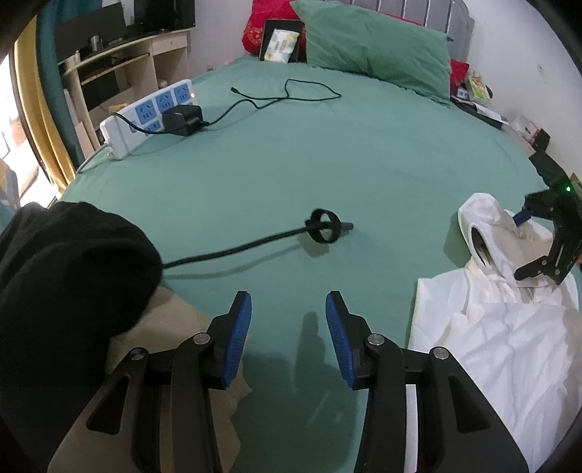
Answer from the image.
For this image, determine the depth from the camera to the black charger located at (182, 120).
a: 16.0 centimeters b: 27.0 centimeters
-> b: 27.0 centimeters
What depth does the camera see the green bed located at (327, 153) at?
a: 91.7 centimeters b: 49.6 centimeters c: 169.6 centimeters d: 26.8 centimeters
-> d: 26.8 centimeters
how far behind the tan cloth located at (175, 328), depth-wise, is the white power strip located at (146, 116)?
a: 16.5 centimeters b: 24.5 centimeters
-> a: 16.5 centimeters
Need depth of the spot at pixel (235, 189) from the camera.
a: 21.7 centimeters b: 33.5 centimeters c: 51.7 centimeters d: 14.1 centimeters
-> a: 21.7 centimeters
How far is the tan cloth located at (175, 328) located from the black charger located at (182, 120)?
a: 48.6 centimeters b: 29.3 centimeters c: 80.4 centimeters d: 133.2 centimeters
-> b: 29.3 centimeters
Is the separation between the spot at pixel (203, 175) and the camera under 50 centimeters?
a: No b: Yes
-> b: Yes
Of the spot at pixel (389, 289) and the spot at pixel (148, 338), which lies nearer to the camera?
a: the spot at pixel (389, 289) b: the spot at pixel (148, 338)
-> b: the spot at pixel (148, 338)
